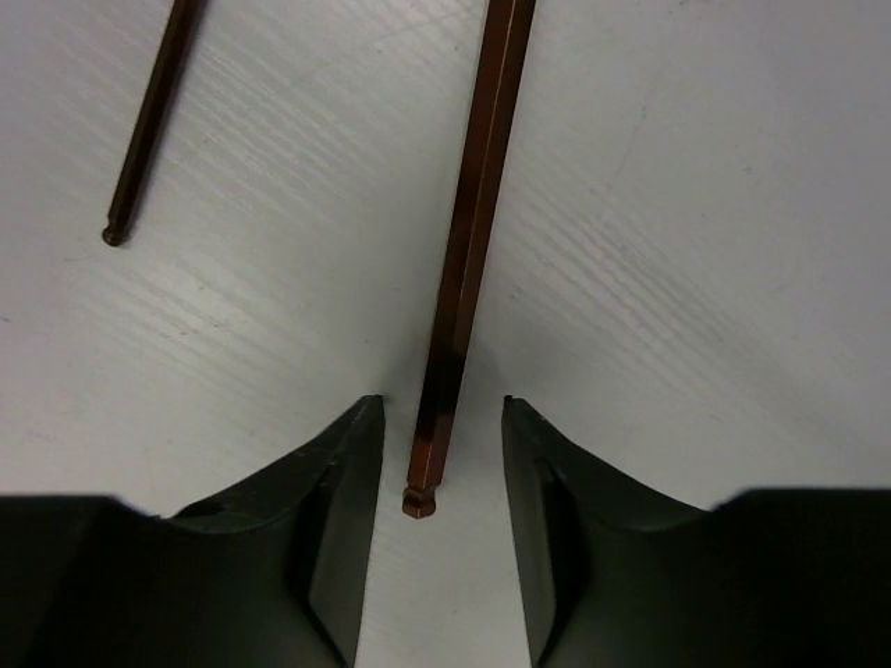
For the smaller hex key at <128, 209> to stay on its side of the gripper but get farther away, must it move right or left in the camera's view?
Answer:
left
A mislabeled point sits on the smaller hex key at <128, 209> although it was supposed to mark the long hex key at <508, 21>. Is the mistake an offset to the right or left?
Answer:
left
